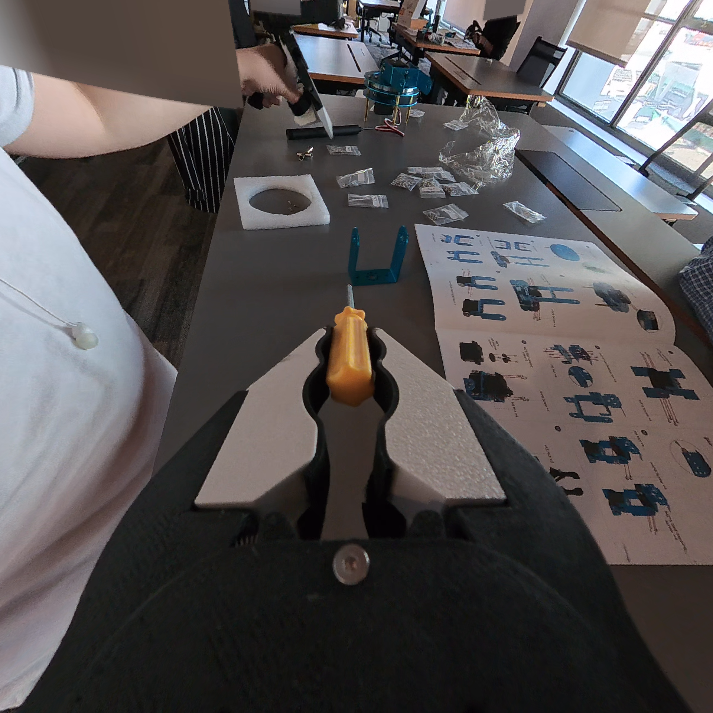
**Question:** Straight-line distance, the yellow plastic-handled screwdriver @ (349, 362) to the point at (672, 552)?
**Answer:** 0.30 meters

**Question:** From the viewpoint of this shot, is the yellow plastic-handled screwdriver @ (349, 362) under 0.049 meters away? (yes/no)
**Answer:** no

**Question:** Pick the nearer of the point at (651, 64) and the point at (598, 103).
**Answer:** the point at (651, 64)

